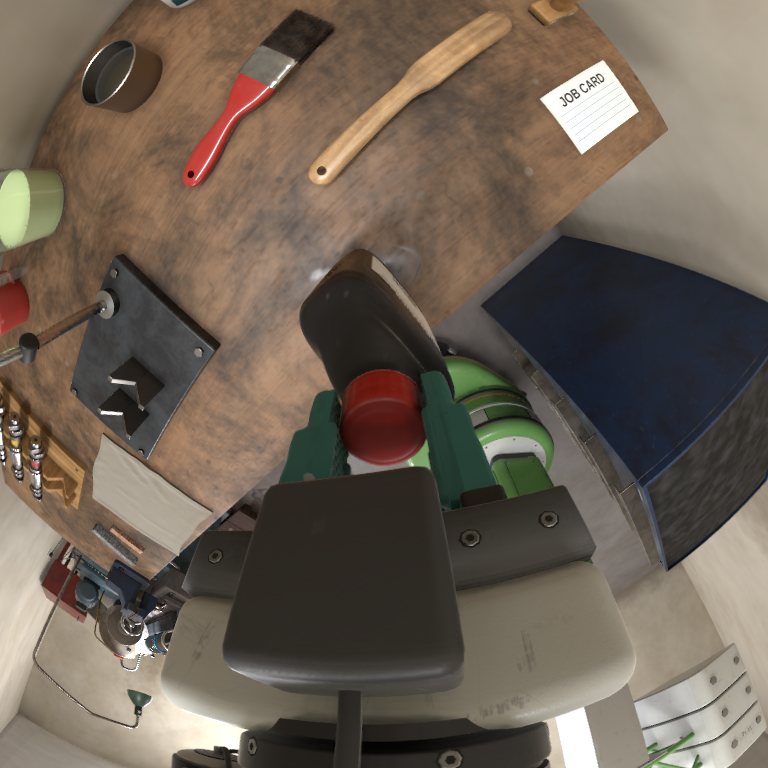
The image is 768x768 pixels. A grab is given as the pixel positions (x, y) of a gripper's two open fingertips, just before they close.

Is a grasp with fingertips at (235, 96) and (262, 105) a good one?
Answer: No

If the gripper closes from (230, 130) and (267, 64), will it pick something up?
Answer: No

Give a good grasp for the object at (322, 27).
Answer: [[225, 86], [275, 108]]

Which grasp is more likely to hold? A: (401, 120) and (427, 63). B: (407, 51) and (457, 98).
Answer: B

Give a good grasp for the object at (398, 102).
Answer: [[394, 74], [434, 106]]

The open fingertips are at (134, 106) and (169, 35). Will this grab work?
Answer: No

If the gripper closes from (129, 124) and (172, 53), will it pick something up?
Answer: No

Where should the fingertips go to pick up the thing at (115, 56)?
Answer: [[109, 114], [151, 46]]

